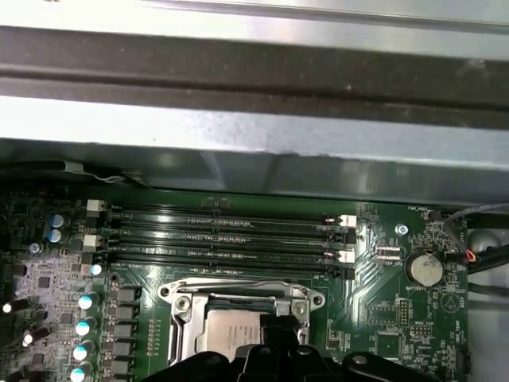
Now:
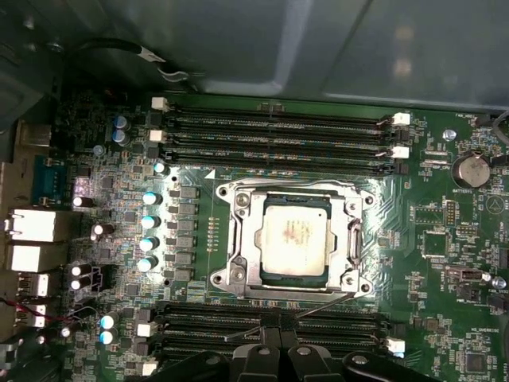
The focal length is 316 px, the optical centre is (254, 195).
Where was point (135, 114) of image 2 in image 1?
[75, 209]
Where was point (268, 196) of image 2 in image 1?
[210, 298]
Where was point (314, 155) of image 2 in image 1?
[260, 253]
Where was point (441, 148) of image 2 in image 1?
[394, 243]
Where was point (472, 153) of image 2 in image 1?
[423, 252]
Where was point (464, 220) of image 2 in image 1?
[418, 320]
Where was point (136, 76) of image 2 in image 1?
[71, 177]
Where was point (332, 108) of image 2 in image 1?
[279, 203]
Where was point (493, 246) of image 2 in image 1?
[449, 347]
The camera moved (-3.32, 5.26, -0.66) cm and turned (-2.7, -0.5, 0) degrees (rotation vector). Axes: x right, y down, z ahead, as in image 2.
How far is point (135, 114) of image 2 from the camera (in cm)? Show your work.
In image 1: (75, 209)
Lens distortion: small
With the camera's turn undone = (75, 209) rotated by (2.7, 0.5, 0) degrees = (79, 194)
Parallax in y = 194 − 114 = 80 px
Pixels from centre = 194 − 195 = -1 px
Depth = (focal length × move down − pixels from centre × move ahead) / parallax = (316 × 5.26 − (-1) × (-0.66)) / 80 = (1662.16 − 0.66) / 80 = 1661.5 / 80 = 20.8 cm
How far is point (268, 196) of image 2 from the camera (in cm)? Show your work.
In image 1: (210, 298)
Lens distortion: small
With the camera's turn undone = (210, 298) rotated by (2.7, 0.5, 0) degrees = (213, 282)
Parallax in y = 282 − 196 = 86 px
Pixels from centre = 282 − 195 = 87 px
Depth = (focal length × move down − pixels from centre × move ahead) / parallax = (316 × 5.26 − 87 × (-0.66)) / 86 = (1662.16 − (-57.42)) / 86 = 1719.58 / 86 = 20.0 cm
